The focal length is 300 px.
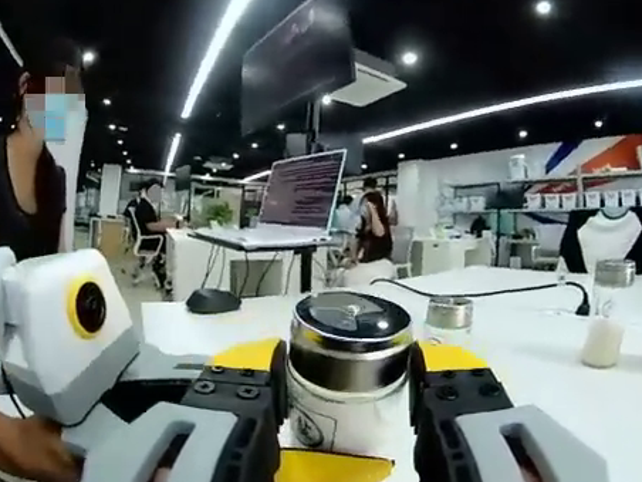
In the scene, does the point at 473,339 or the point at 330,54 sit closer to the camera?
the point at 473,339

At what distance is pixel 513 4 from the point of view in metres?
1.627

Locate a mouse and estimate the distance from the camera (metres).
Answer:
(212,300), 0.473 metres

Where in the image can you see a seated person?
(17,195)

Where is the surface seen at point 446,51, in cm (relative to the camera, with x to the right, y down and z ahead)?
(138.0, -209.2, 264.3)

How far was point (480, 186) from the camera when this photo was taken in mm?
4884

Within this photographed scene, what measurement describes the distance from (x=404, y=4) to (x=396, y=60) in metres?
0.966

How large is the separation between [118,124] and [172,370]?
6.557 metres

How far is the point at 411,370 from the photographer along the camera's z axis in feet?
0.329

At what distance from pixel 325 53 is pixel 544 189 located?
5.006 m

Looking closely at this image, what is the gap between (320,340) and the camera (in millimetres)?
94

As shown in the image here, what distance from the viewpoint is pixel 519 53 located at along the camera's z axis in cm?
231.4

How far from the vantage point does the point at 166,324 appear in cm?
38.2

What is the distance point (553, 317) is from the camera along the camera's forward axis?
39.9 centimetres

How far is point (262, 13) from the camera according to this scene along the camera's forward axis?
2272 millimetres

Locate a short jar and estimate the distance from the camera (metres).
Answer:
(448, 317), 0.243 metres

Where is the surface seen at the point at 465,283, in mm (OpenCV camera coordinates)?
(402, 129, 774)

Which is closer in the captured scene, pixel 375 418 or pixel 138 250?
pixel 375 418

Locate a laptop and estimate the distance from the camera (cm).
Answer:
(294,201), 87.0 cm

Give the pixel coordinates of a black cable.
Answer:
(483, 292)

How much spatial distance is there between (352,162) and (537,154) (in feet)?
14.133

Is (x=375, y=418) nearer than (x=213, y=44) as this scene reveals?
Yes
